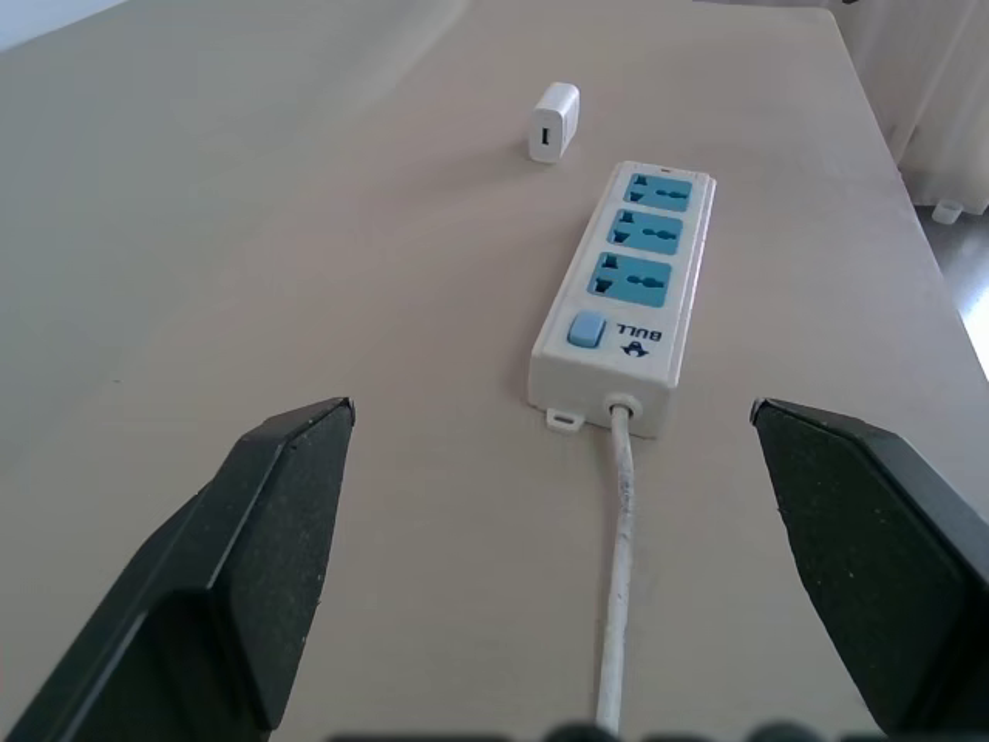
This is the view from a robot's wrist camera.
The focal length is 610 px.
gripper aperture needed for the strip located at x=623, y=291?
Edge to edge, the strip located at x=623, y=291 spans 5.7 centimetres.
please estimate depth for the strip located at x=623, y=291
The z-distance from the camera to the strip located at x=623, y=291 is 26.4 centimetres.
